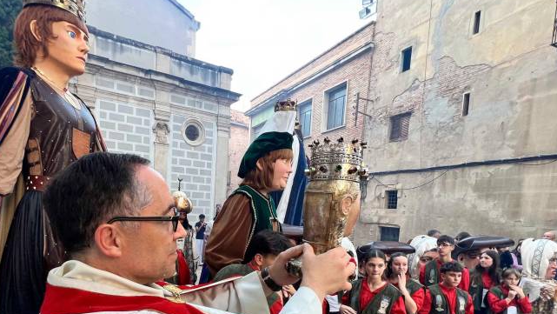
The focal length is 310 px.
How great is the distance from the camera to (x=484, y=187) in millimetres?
11139

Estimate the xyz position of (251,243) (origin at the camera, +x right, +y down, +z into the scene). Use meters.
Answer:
(-0.22, 0.69, 2.47)

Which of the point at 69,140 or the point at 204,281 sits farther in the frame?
the point at 204,281

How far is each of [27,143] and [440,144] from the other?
44.6 ft

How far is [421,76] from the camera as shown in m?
14.1

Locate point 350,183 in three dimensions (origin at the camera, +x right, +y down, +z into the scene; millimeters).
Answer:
(341, 126, 1527)

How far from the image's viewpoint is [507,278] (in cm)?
482

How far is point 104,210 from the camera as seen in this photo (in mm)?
1066

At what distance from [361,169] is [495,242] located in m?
5.37

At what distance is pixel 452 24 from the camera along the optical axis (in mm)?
13053

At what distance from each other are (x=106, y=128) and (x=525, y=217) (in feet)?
43.1

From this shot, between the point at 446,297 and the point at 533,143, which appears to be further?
the point at 533,143

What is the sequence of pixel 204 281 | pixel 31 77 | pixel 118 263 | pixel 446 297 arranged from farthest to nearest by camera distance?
pixel 446 297 → pixel 204 281 → pixel 31 77 → pixel 118 263

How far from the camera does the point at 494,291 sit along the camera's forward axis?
4.81 metres

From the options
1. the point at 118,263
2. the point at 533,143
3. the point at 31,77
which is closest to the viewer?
the point at 118,263

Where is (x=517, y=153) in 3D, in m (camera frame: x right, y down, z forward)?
(7.47, -0.09, 10.39)

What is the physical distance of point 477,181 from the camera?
11373mm

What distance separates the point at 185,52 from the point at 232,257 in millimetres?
14328

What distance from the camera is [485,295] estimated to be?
4.91m

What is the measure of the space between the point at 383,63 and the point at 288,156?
48.9 feet

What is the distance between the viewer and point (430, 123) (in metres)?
13.4

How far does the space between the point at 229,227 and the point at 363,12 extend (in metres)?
18.2

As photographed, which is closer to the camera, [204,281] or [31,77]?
[31,77]
